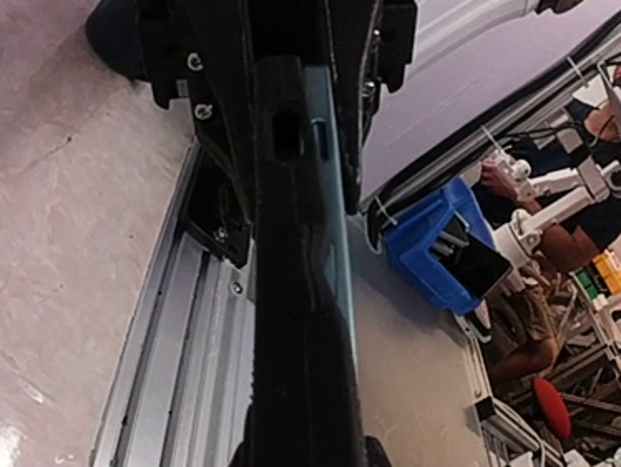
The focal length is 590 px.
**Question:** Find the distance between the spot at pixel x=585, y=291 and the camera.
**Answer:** That's 359 centimeters.

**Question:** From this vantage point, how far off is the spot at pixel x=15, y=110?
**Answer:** Depth: 36 centimeters.

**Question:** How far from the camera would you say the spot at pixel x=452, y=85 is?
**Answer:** Its depth is about 72 centimeters.

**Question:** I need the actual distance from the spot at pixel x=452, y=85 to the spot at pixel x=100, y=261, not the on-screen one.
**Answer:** Around 52 centimeters.

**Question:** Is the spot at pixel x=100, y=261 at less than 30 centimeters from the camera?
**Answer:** No.

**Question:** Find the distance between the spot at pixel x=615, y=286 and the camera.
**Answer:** Depth: 357 centimeters.

